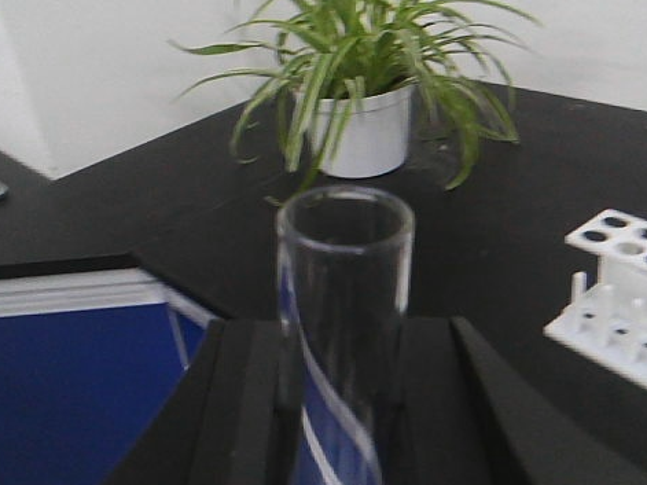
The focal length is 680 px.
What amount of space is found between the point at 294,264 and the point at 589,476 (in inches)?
1.95

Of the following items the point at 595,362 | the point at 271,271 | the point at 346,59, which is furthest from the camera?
the point at 346,59

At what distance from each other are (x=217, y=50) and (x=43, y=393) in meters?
0.562

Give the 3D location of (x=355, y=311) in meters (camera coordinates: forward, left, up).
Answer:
(0.102, -0.005, -0.010)

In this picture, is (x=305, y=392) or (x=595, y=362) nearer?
(x=305, y=392)

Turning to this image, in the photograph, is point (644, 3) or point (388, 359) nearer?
point (388, 359)

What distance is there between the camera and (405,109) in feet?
3.090

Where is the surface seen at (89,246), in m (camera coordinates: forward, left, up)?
(0.886, 0.298, -0.005)

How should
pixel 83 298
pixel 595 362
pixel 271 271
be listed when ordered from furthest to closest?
pixel 83 298
pixel 271 271
pixel 595 362

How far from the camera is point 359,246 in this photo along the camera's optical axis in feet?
0.344

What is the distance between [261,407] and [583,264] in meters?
0.704

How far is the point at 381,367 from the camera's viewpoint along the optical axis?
10.2 centimetres

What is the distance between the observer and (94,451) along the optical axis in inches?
43.80

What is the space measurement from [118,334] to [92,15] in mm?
476

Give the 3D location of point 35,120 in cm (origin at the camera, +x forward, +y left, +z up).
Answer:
(101.6, 42.8, 18.2)

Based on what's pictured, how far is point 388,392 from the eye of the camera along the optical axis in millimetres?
101

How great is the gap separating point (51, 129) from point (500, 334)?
2.420 feet

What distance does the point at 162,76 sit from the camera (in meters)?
1.136

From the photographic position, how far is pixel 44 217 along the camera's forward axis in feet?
3.176

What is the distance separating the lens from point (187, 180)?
101.6cm

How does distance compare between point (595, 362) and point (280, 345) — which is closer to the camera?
point (280, 345)

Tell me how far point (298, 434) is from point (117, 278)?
846 millimetres

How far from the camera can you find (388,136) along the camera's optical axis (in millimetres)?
937
